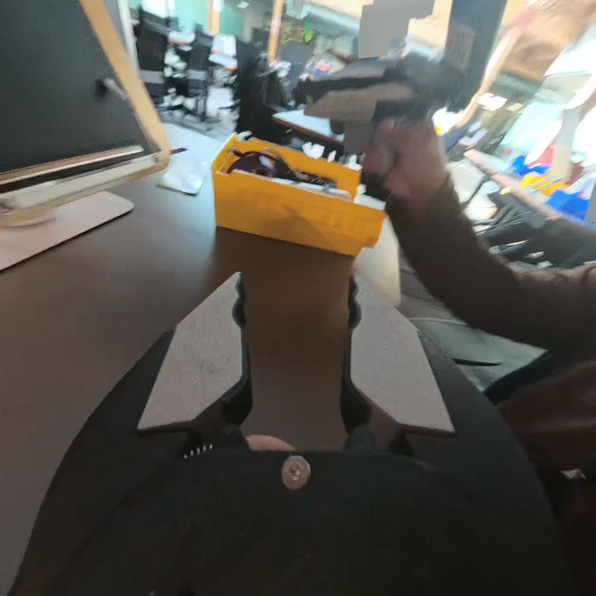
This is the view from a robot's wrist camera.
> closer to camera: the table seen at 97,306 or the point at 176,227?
table seen at 97,306
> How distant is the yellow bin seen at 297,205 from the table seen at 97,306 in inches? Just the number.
11.7
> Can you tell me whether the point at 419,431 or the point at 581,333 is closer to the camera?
point at 419,431
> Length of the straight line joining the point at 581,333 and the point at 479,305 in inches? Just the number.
4.6
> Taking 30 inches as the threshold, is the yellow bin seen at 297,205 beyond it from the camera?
no
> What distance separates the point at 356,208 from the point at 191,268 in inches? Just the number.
10.5
